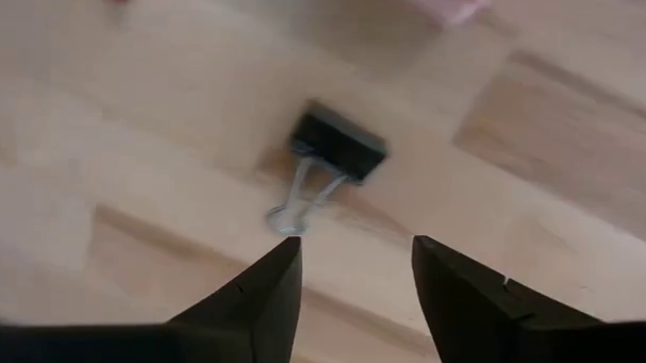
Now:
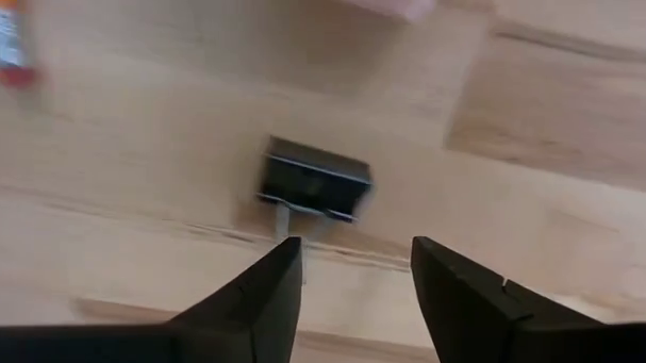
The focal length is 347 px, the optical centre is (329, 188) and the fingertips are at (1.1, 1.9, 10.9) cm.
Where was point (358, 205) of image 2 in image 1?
[369, 174]
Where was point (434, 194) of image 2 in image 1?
[433, 180]
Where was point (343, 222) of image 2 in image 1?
[352, 185]
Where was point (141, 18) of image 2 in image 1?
out of view
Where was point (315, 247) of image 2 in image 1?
[321, 204]
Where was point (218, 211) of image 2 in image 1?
[249, 153]
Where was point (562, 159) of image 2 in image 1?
[546, 177]
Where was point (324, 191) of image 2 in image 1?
[344, 154]
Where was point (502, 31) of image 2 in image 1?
[520, 56]
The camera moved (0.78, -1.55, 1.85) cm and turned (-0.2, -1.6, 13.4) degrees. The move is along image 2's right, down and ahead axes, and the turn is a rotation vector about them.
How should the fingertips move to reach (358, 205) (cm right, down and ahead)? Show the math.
Same point in image 1: (369, 174)
Lens distortion: small
Corrected for the turn = (369, 174) rotated by (0.2, 1.6, -13.4) degrees = (374, 163)
Parallax in y = 163 - 205 = -42 px
Pixels from centre = 163 - 188 = -25 px
Depth = (focal length * move down - pixels from centre * move ahead) / parallax = (347 * (-1.55) - (-25) * 1.85) / (-42) = (-537.85 - (-46.25)) / (-42) = -491.6 / (-42) = 11.7 cm
Right of the camera = (x - centre x) * depth / focal length = (358 - 329) * 11.7 / 347 = 1.0 cm
Down from the camera = (y - centre y) * depth / focal length = (205 - 188) * 11.7 / 347 = 0.6 cm
From the fingertips = (right, down, depth) - fingertips = (1.0, 0.6, 11.7) - (1.1, 1.9, 10.9) = (-0.1, -1.3, 0.8) cm
Would closing now pinch that exact spot? maybe
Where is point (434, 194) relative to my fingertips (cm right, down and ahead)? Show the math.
Same point in image 1: (433, 180)
Lens distortion: small
Corrected for the turn = (433, 180) rotated by (0.2, 1.6, -13.4) degrees = (439, 153)
Parallax in y = 153 - 194 = -41 px
Pixels from centre = 153 - 188 = -35 px
Depth = (focal length * move down - pixels from centre * move ahead) / parallax = (347 * (-1.55) - (-35) * 1.85) / (-41) = (-537.85 - (-64.75)) / (-41) = -473.1 / (-41) = 11.5 cm
Right of the camera = (x - centre x) * depth / focal length = (434 - 329) * 11.5 / 347 = 3.5 cm
Down from the camera = (y - centre y) * depth / focal length = (194 - 188) * 11.5 / 347 = 0.2 cm
From the fingertips = (right, down, depth) - fingertips = (3.5, 0.2, 11.5) - (1.1, 1.9, 10.9) = (2.4, -1.7, 0.6) cm
Would closing now pinch that exact spot? maybe
